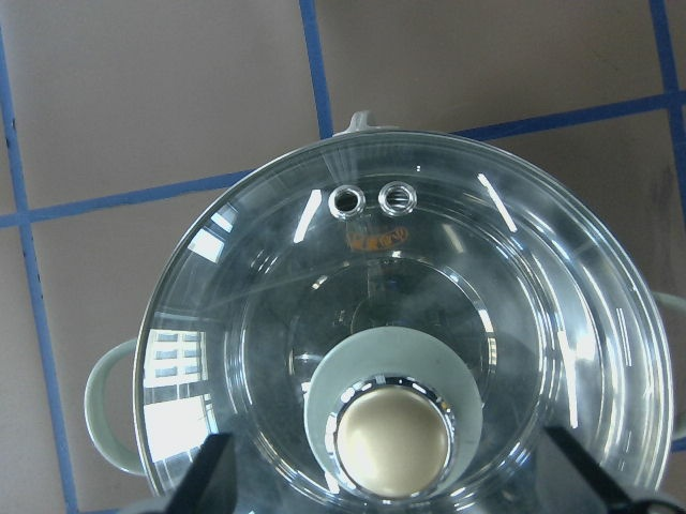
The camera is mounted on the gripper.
the beige knob z distance from camera ... 165 mm
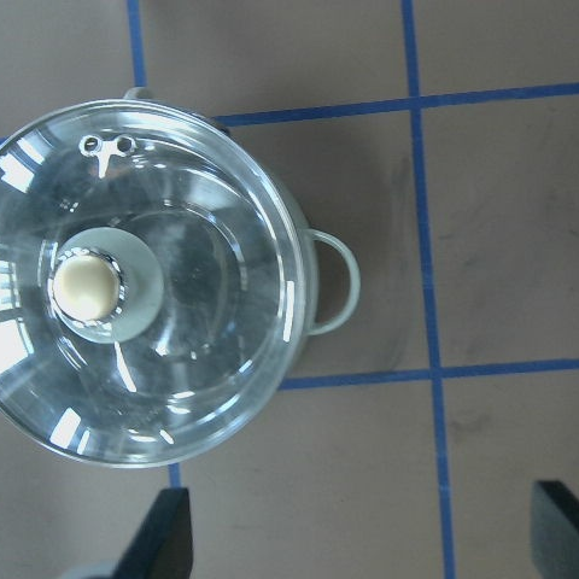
the pot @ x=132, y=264 z distance from camera ... 348 mm
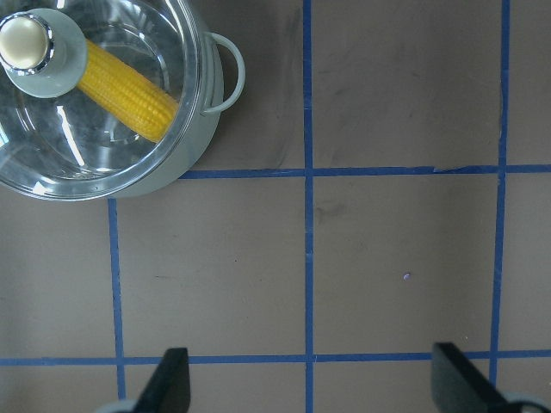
the beige knob z distance from camera ... 283 mm
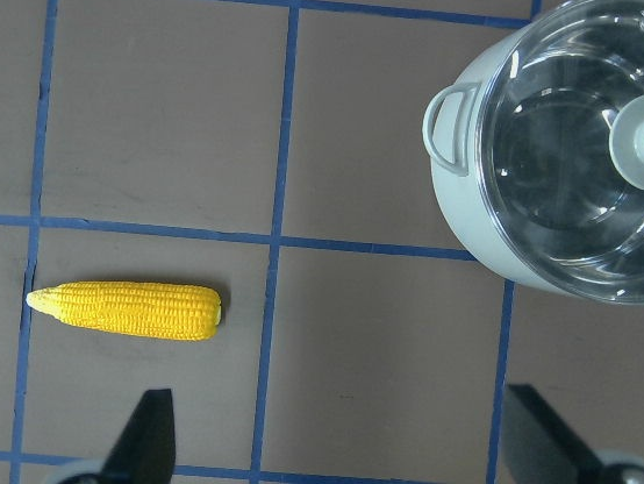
the pot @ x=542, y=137 z distance from camera ... 501 mm
